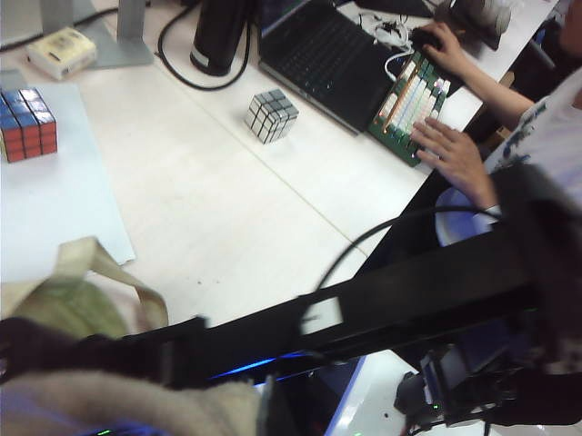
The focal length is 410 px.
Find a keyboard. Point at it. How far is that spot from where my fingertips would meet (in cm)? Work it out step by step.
Where the fingertips would meet: pixel (258, 384), depth ≈ 9.5 cm
Keyboard: pixel (318, 61), depth ≈ 86.9 cm
Ahead = object depth - fingertip depth = 86.9 - 9.5 = 77.4 cm
Right of the fingertips ≈ 5.1 cm
Down from the fingertips ≈ -37.0 cm
Distance = √(ahead² + right² + down²) = √(77.4² + 5.1² + (-37.0)²) = 85.9 cm
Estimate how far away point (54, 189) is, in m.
0.51
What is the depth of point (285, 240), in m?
0.61
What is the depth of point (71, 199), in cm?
51.4
